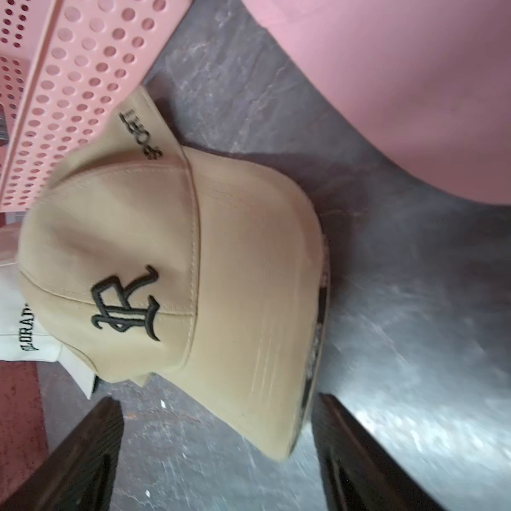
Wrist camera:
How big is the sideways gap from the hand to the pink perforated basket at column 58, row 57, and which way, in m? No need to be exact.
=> 0.11 m to the left
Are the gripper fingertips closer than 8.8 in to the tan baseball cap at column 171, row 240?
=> yes
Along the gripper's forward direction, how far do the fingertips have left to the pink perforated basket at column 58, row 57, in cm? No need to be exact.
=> approx. 17 cm
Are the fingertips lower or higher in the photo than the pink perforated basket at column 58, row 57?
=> lower
